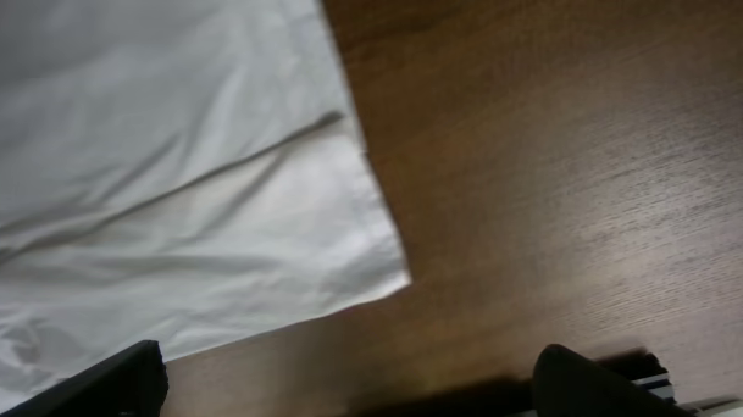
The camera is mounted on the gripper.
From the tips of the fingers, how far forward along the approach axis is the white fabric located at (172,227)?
24.6 centimeters
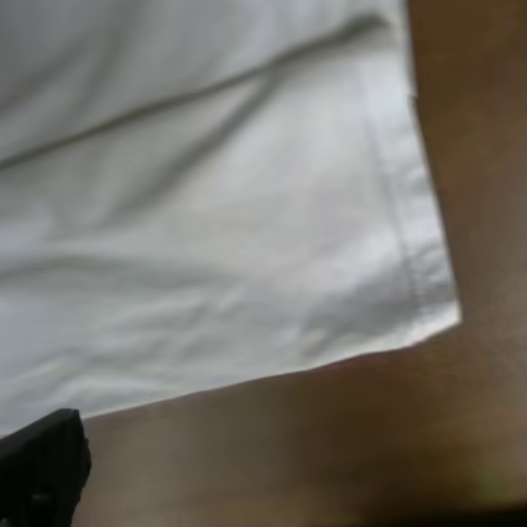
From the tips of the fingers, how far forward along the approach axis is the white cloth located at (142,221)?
16.8 centimeters
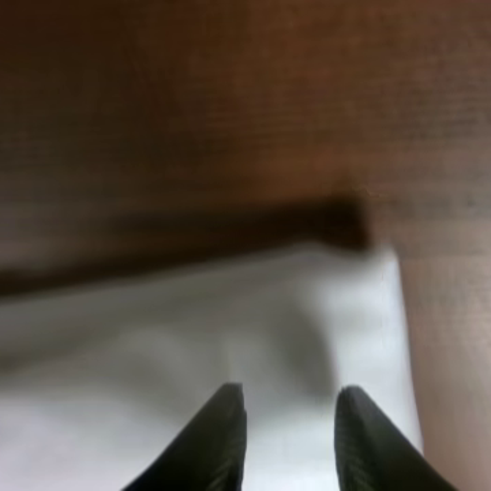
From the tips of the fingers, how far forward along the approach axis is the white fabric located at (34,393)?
4.2 centimeters
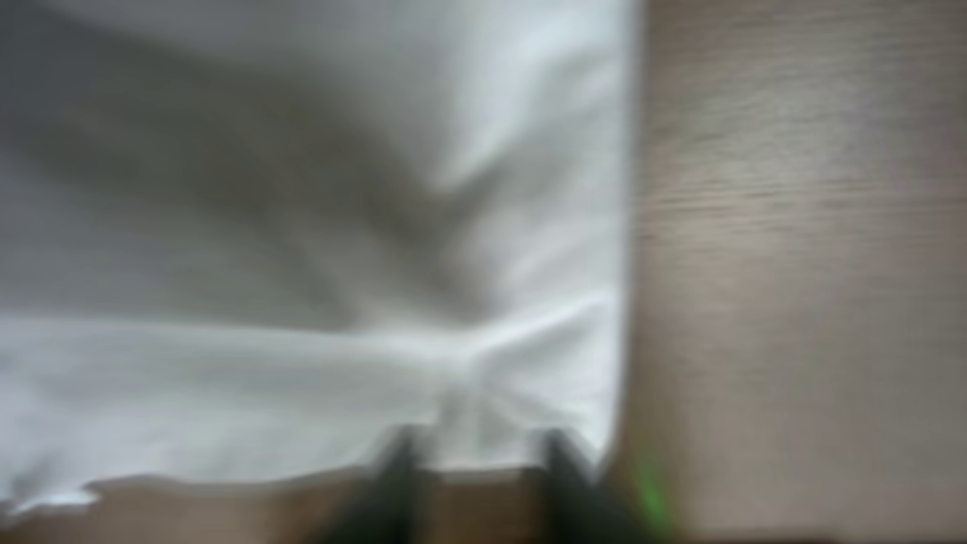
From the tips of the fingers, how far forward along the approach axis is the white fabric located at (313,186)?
2.9 centimeters
